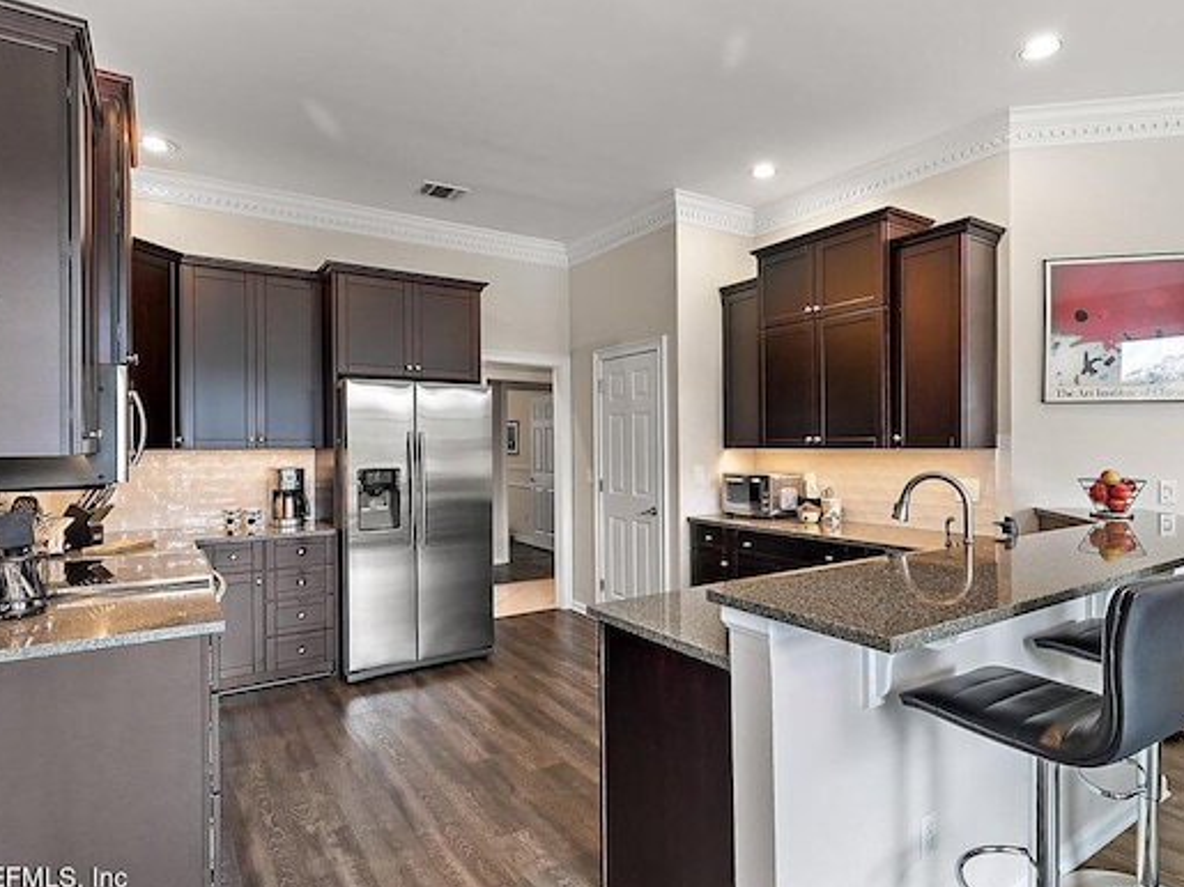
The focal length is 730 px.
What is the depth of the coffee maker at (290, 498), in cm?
459.0
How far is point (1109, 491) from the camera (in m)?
2.881
